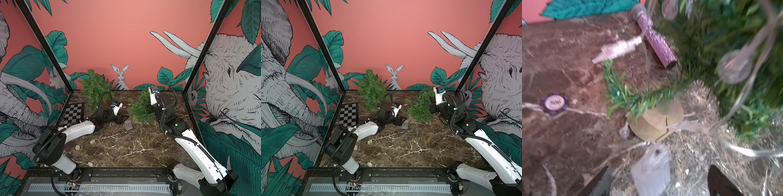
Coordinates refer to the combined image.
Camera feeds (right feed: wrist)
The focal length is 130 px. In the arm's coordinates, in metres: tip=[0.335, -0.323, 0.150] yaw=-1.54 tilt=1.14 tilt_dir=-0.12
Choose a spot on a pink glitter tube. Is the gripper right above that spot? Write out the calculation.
Pink glitter tube: at (655, 41)
Where the gripper would land: (632, 188)
Gap right in the picture: about 0.021 m
Gap up in the picture: about 0.326 m
Picture right, in the arm's axes = (cos(yaw), sin(yaw)) = (cos(-1.54), sin(-1.54)) = (0.031, -1.000)
Picture up, in the arm's axes = (-sin(yaw), cos(yaw)) = (1.000, 0.031)
Move = gap right * picture right + gap up * picture up = 0.021 * (0.031, -1.000) + 0.326 * (1.000, 0.031) = (0.327, -0.011) m
Target = tip + move = (0.335, -0.323) + (0.327, -0.011) = (0.662, -0.334) m
Distance to move = sqrt(0.327^2 + (-0.011)^2) = 0.327 m
Lined up (within 0.02 m)? 0.327 >= 0.02, so no
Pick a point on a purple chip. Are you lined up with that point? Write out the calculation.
Purple chip: at (554, 103)
Where the gripper would land: (632, 188)
Gap right in the picture: about -0.148 m
Gap up in the picture: about 0.112 m
Picture right, in the arm's axes = (cos(yaw), sin(yaw)) = (cos(-1.54), sin(-1.54)) = (0.031, -1.000)
Picture up, in the arm's axes = (-sin(yaw), cos(yaw)) = (1.000, 0.031)
Move = gap right * picture right + gap up * picture up = -0.148 * (0.031, -1.000) + 0.112 * (1.000, 0.031) = (0.107, 0.151) m
Target = tip + move = (0.335, -0.323) + (0.107, 0.151) = (0.442, -0.172) m
Distance to move = sqrt(0.107^2 + 0.151^2) = 0.185 m
Lined up (within 0.02 m)? 0.185 >= 0.02, so no
